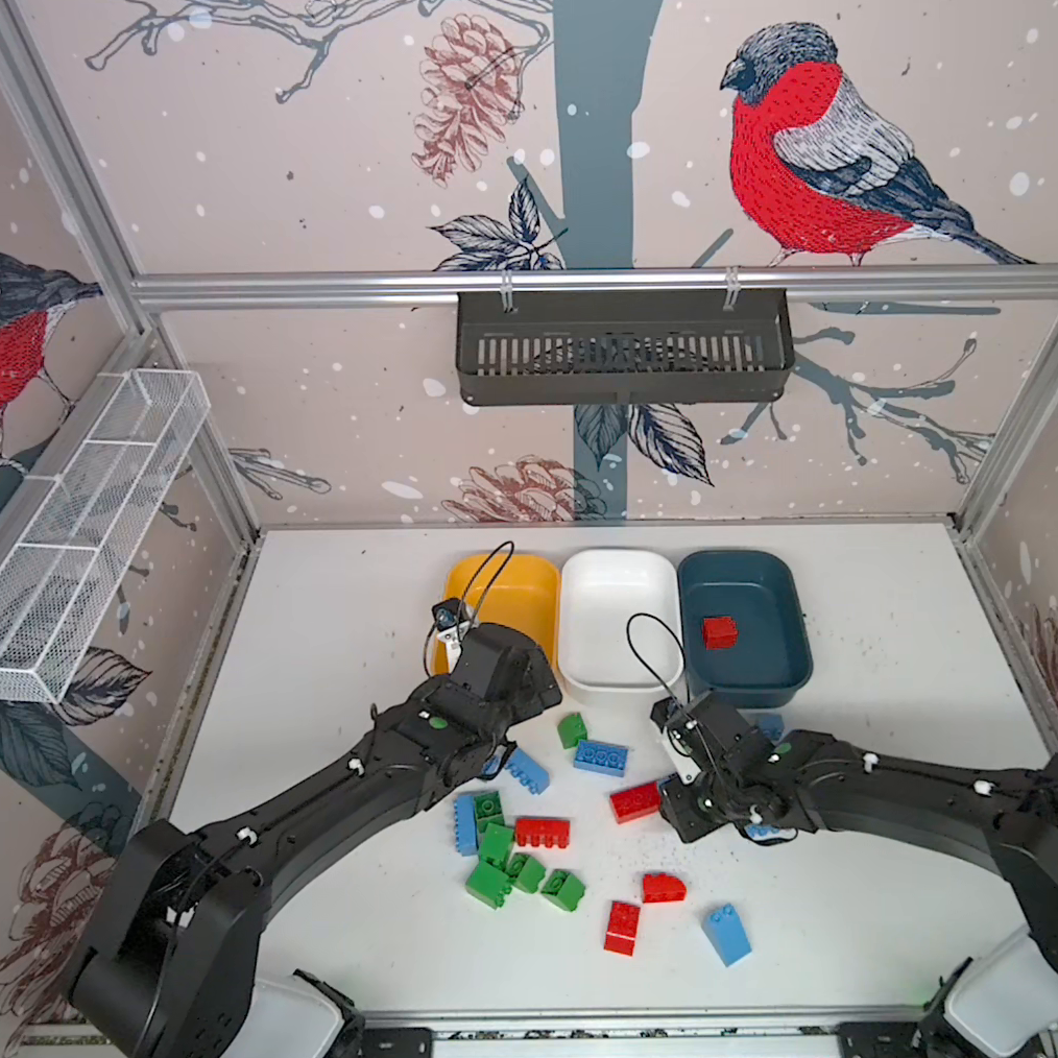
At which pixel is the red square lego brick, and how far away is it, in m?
(721, 631), 1.063 m
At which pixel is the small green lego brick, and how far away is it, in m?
(572, 728), 0.973 m
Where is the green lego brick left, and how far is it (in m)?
(490, 886), 0.849 m
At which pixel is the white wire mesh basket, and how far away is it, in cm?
(62, 584), 75.3 cm
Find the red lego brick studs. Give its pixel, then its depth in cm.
(529, 831), 87.8 cm
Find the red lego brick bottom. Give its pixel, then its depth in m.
(621, 935), 0.822 m
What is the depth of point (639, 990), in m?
0.815
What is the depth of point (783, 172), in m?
0.881
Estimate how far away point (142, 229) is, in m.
0.912
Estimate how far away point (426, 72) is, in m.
0.804
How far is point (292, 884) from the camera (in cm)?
48.4
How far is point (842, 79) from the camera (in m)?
0.810
